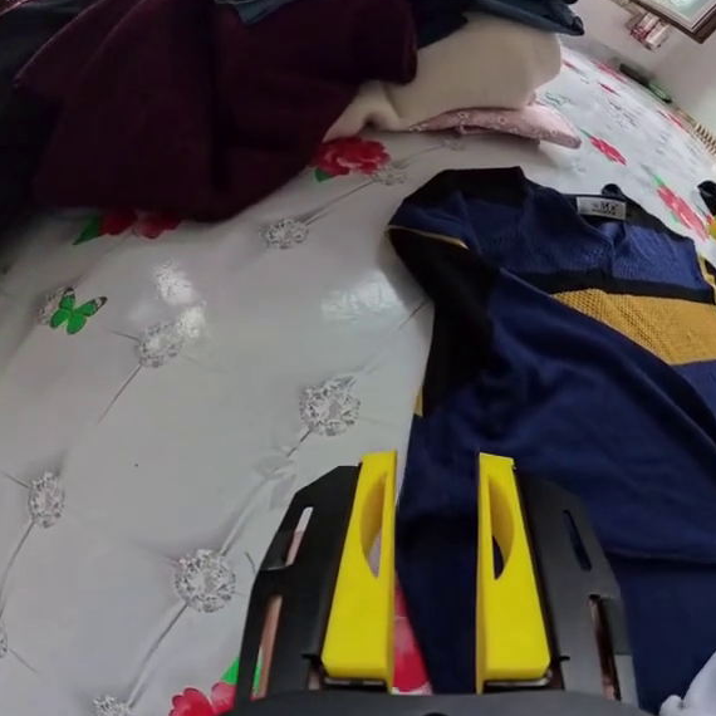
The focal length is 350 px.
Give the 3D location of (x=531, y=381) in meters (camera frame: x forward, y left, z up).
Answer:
(0.267, -0.140, -0.014)

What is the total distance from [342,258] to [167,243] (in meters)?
0.171

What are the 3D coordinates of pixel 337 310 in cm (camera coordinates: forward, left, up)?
(29.6, 1.7, 3.9)

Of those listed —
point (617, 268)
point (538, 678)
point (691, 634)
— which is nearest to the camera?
point (538, 678)

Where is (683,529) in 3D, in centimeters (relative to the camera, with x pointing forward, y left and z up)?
(21.1, -30.8, -14.6)

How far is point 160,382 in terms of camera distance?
25.8cm

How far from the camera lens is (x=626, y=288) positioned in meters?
0.354

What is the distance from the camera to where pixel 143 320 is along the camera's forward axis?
0.927ft

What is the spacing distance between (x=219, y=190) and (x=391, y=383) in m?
0.251

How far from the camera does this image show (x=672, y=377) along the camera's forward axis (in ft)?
0.908

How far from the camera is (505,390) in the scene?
0.259 m

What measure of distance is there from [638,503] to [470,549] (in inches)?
6.69

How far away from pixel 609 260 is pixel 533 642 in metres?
0.442

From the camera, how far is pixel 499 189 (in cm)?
39.4

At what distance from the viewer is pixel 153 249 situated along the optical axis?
321 mm

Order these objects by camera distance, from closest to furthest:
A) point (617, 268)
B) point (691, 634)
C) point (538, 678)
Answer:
1. point (538, 678)
2. point (691, 634)
3. point (617, 268)

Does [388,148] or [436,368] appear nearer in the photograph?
[436,368]

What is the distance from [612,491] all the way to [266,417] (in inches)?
11.15

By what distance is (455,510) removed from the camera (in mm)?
209

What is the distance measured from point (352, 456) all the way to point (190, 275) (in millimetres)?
214

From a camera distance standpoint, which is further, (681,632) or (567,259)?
(567,259)

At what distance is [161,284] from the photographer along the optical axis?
30.1 cm
